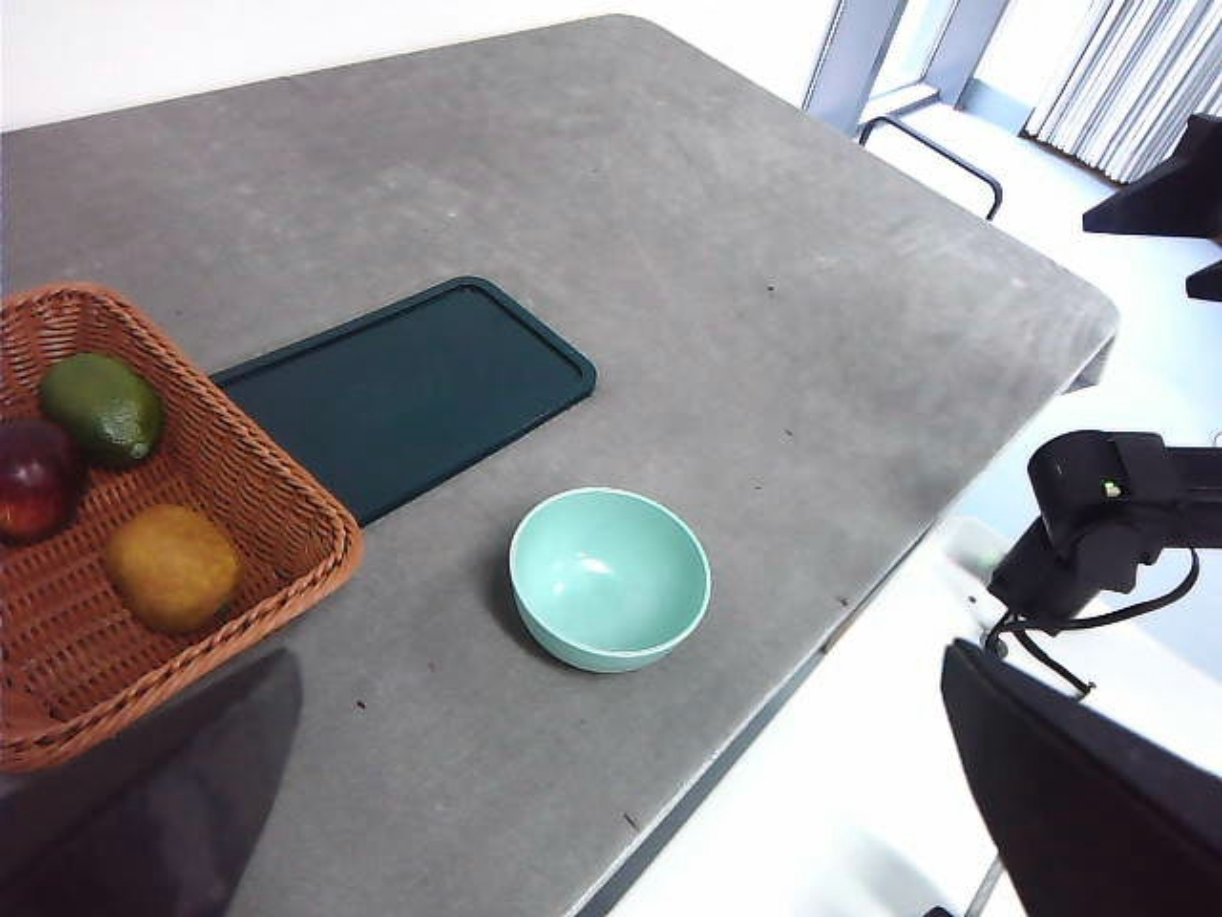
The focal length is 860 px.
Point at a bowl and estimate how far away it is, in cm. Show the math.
Pixel: (608, 572)
Opposite edges: (512, 579), (709, 579)
Apparent size = 709 - 512 = 197 px
Physical size ≈ 12.0 cm
Depth = focal length * physical size / apparent size = 860 * 12.0 / 197 = 52.4 cm
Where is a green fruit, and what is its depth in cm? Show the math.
Pixel: (90, 392)
Opposite edges: (61, 361), (149, 454)
Apparent size = sqrt((149 - 61)^2 + (454 - 361)^2) = 128 px
Physical size ≈ 7.4 cm
Depth = focal length * physical size / apparent size = 860 * 7.4 / 128 = 49.7 cm
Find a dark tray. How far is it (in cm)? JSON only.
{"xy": [388, 402], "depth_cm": 62.8}
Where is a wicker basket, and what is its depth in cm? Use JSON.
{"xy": [83, 667], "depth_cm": 44.8}
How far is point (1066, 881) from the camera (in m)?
0.094
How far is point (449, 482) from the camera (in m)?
0.595
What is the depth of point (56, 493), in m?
0.469
